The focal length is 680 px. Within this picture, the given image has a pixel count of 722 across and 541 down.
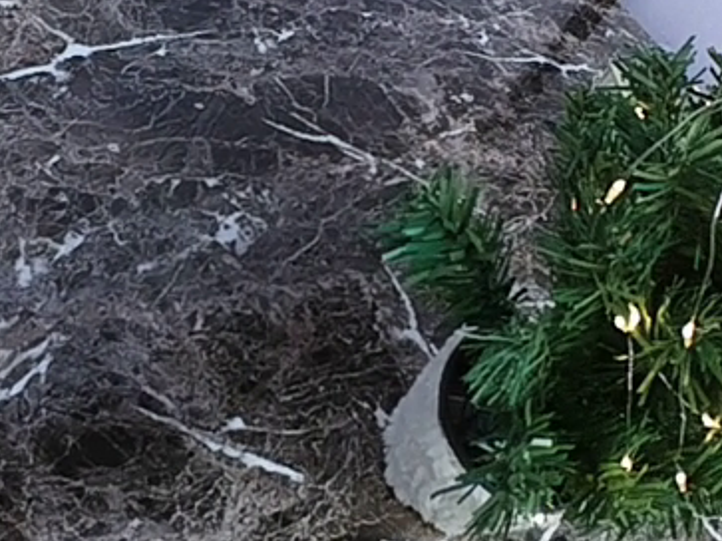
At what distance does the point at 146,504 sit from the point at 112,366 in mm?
67

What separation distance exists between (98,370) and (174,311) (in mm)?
52

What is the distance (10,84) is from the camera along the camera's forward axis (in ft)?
1.179

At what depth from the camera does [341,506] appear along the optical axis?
31.7cm

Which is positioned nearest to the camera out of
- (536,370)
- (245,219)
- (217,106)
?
(536,370)

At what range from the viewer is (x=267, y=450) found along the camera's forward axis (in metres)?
0.316

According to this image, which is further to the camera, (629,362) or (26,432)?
(26,432)

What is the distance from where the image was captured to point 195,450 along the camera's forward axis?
0.985ft

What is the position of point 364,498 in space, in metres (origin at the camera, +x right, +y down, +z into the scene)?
(0.003, 0.112, 0.324)

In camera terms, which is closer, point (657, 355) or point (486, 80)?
point (657, 355)

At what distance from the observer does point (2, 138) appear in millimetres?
338

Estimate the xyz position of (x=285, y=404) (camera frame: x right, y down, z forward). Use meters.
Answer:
(-0.037, 0.067, 0.333)

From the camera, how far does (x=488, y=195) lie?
19.17 inches

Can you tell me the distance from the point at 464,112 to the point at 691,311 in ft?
1.298

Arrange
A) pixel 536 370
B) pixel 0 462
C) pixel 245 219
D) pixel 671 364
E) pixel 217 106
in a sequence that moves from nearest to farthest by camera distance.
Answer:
pixel 671 364, pixel 536 370, pixel 0 462, pixel 245 219, pixel 217 106

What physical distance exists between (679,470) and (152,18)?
0.423 metres

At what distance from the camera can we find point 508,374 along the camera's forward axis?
19.6 centimetres

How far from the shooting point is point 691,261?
168mm

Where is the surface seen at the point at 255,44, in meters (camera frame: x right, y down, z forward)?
(-0.075, -0.162, 0.469)

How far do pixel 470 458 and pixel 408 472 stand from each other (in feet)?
0.114

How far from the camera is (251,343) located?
34.3 cm

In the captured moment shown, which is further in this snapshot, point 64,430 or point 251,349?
point 251,349

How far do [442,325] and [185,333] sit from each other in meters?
0.154
